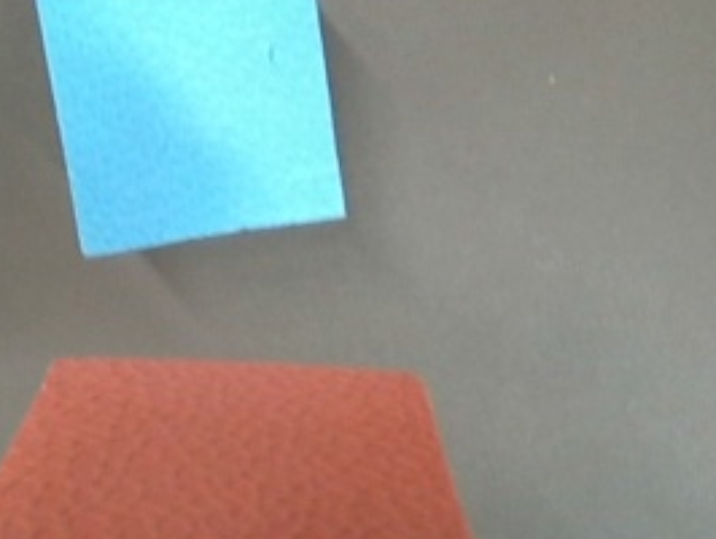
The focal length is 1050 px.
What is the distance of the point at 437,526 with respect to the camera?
0.124 meters

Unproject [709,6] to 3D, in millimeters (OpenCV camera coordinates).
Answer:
(99, -74, 298)

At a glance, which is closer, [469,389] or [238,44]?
[238,44]

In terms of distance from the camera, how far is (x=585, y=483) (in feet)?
1.068

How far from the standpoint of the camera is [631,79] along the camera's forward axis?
0.299 metres

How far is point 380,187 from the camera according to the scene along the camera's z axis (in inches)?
11.67

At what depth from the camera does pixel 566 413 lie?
320mm

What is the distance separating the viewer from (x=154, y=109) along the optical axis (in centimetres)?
22.4

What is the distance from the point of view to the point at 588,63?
0.297 meters

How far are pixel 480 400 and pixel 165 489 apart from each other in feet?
0.653

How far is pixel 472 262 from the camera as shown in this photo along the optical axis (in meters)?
0.305

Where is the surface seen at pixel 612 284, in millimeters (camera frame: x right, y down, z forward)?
(74, 4, 312)

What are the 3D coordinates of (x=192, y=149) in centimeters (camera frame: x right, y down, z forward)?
(-3.6, -2.6, 22.7)

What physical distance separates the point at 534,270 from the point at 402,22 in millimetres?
81

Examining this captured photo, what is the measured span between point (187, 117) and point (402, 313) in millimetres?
105

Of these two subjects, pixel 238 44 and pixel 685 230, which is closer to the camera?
pixel 238 44

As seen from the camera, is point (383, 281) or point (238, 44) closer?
point (238, 44)

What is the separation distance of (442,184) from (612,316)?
0.066 m

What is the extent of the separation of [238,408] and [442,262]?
0.542ft

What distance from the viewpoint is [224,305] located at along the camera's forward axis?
0.297 m

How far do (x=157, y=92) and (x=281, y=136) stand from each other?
2.8cm
